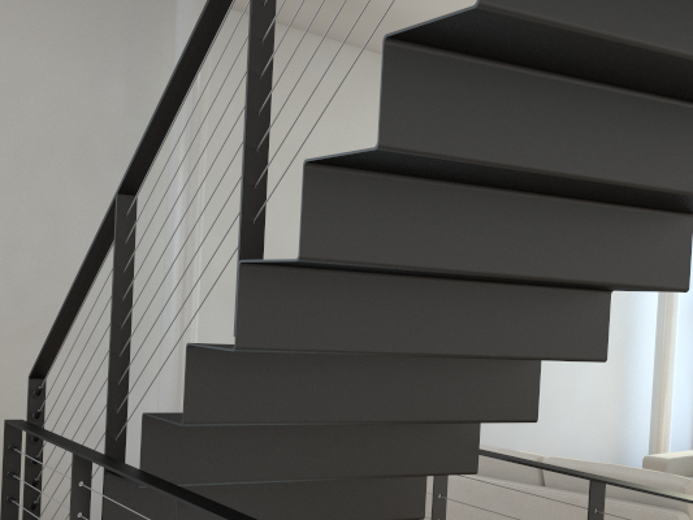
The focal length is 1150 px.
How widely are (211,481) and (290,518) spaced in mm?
435

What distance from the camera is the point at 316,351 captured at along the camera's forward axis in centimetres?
225

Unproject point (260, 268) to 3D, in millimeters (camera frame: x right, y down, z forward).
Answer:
(-159, 17, 2195)

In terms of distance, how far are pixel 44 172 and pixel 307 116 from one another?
1444 mm

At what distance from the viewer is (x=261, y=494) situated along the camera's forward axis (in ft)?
9.82

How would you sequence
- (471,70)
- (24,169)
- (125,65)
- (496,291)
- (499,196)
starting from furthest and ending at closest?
(125,65) > (24,169) > (496,291) > (499,196) > (471,70)

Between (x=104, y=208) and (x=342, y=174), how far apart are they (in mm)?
3098

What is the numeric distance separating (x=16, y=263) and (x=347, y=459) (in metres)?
2.28

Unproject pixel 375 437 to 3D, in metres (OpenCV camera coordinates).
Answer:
(0.07, 0.44, 2.87)

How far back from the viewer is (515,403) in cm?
278

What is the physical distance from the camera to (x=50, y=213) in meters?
4.76

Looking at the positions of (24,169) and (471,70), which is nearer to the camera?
(471,70)

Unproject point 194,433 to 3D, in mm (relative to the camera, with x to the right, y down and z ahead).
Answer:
(-344, 395, 2646)

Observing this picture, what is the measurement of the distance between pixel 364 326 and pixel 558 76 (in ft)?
2.18

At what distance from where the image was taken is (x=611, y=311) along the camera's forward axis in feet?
25.2

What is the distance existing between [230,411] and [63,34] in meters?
2.81

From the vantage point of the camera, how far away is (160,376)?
4823 mm

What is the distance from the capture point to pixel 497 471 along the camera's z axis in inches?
176

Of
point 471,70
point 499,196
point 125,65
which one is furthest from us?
point 125,65

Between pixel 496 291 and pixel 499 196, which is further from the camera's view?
pixel 496 291

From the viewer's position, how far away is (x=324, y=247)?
1.98 meters

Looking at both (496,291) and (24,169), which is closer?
(496,291)

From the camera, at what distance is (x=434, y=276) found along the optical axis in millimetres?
2315
